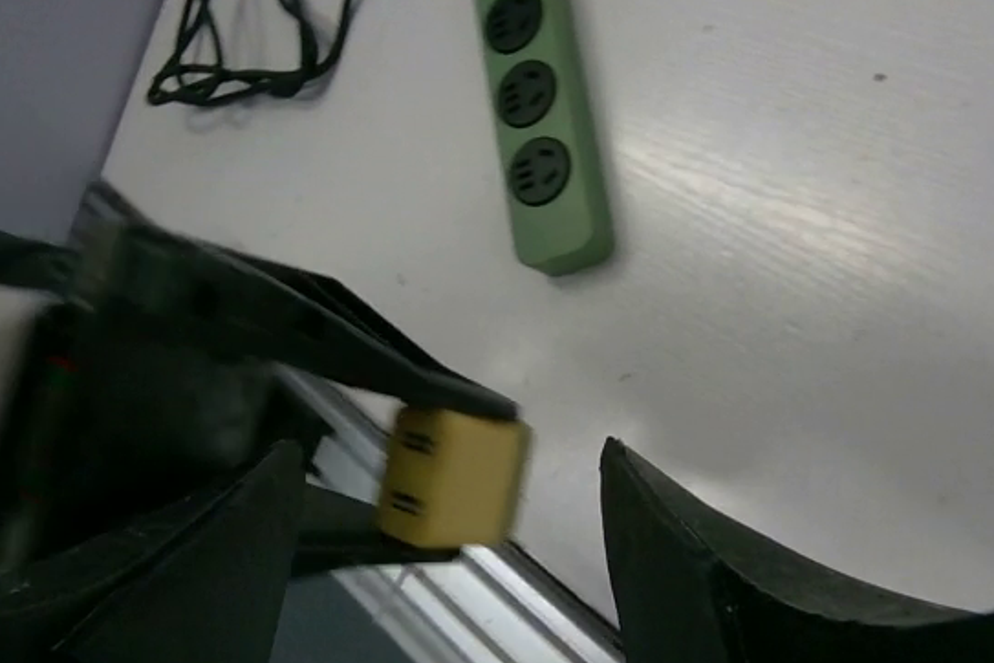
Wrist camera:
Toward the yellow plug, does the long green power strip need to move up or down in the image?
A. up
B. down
B.
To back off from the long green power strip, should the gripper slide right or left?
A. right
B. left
B.
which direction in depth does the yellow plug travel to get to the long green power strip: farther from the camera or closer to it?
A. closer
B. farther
B.
